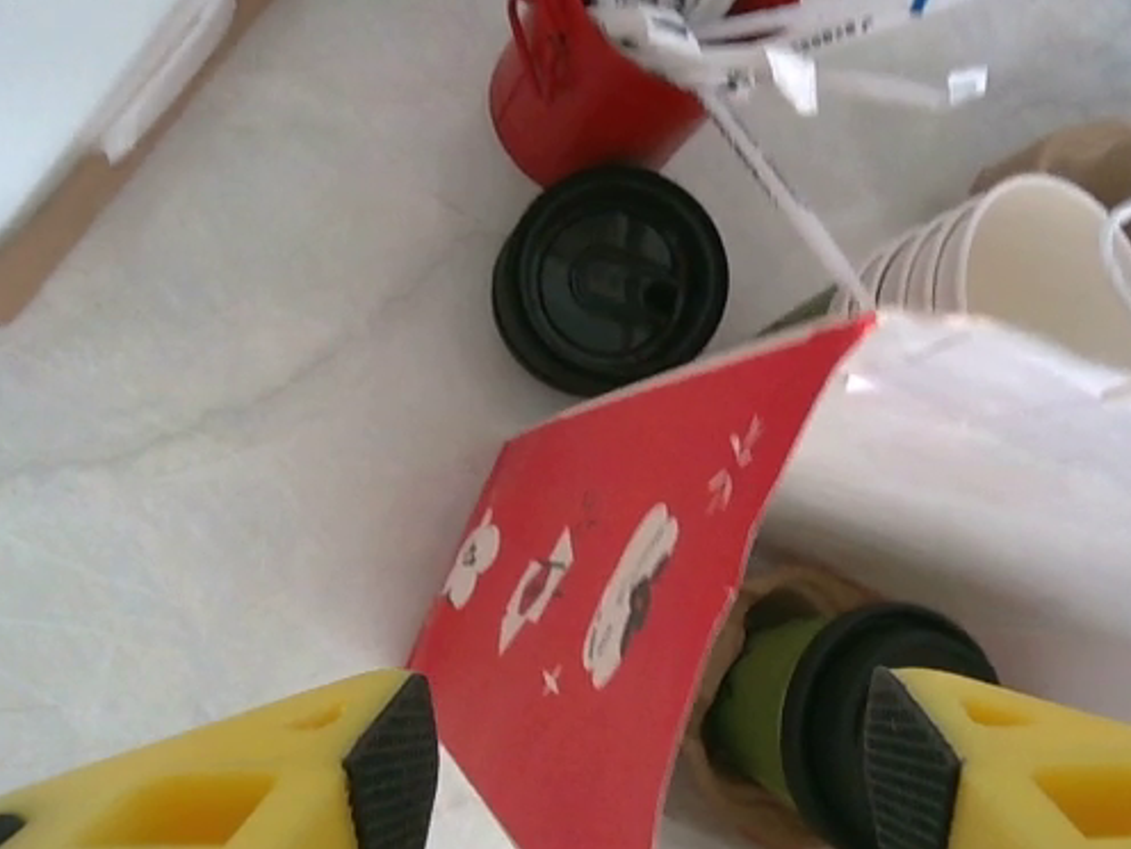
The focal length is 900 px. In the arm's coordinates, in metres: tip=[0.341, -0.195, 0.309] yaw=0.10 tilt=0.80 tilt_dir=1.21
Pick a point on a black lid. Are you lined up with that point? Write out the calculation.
Black lid: at (614, 265)
Spot straight below the gripper: (338, 629)
Error right in the picture ≈ 0.094 m
Error up in the picture ≈ 0.146 m
Picture right, in the arm's axes = (cos(yaw), sin(yaw)) = (cos(0.10), sin(0.10)) = (0.995, 0.100)
Picture up, in the arm's axes = (-sin(yaw), cos(yaw)) = (-0.100, 0.995)
Move = error right × picture right + error up × picture up = 0.094 × (0.995, 0.100) + 0.146 × (-0.100, 0.995) = (0.079, 0.155) m
Target = tip + move = (0.341, -0.195) + (0.079, 0.155) = (0.420, -0.040) m
Length of the move = √(0.079² + 0.155²) = 0.174 m
Lined up (within 0.02 m)? 0.174 ≥ 0.02, so no
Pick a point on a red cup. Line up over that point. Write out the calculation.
Red cup: at (573, 106)
Spot straight below the gripper: (338, 629)
Error right in the picture ≈ 0.064 m
Error up in the picture ≈ 0.197 m
Picture right, in the arm's axes = (cos(yaw), sin(yaw)) = (cos(0.10), sin(0.10)) = (0.995, 0.100)
Picture up, in the arm's axes = (-sin(yaw), cos(yaw)) = (-0.100, 0.995)
Move = error right × picture right + error up × picture up = 0.064 × (0.995, 0.100) + 0.197 × (-0.100, 0.995) = (0.044, 0.202) m
Target = tip + move = (0.341, -0.195) + (0.044, 0.202) = (0.385, 0.007) m
Length of the move = √(0.044² + 0.202²) = 0.207 m
Lined up before the move (within 0.02 m)? 0.207 ≥ 0.02, so no
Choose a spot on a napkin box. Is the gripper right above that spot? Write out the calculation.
Napkin box: at (1, 281)
Spot straight below the gripper: (338, 629)
Error right in the picture ≈ -0.119 m
Error up in the picture ≈ 0.113 m
Picture right, in the arm's axes = (cos(yaw), sin(yaw)) = (cos(0.10), sin(0.10)) = (0.995, 0.100)
Picture up, in the arm's axes = (-sin(yaw), cos(yaw)) = (-0.100, 0.995)
Move = error right × picture right + error up × picture up = -0.119 × (0.995, 0.100) + 0.113 × (-0.100, 0.995) = (-0.130, 0.101) m
Target = tip + move = (0.341, -0.195) + (-0.130, 0.101) = (0.211, -0.094) m
Length of the move = √((-0.130)² + 0.101²) = 0.165 m
Lined up (within 0.02 m)? 0.165 ≥ 0.02, so no
